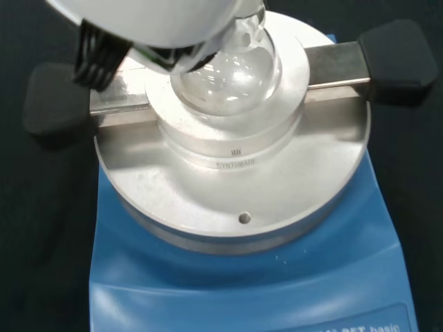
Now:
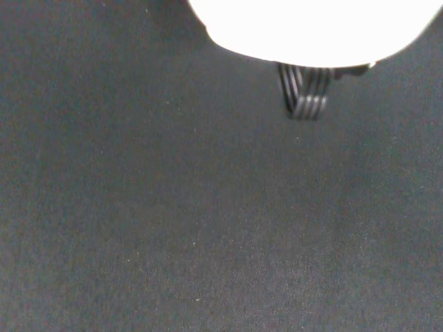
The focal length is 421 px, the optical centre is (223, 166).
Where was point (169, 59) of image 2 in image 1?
out of view
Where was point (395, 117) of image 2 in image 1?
out of view
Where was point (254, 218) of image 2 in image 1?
out of view
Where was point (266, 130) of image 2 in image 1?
out of view
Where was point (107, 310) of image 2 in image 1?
out of view
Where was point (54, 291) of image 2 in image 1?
out of view
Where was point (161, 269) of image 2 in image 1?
out of view
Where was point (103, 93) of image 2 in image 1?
out of view
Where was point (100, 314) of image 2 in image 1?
out of view
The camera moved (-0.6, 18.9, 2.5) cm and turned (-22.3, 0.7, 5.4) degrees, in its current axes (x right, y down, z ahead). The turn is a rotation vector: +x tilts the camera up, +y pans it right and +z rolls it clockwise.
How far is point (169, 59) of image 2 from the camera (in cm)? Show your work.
Match in image 1: out of view, so can't triangulate
Depth by eye: about 24.7 cm
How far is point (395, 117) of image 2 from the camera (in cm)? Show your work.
Match in image 1: out of view, so can't triangulate
Depth by eye: about 23.9 cm
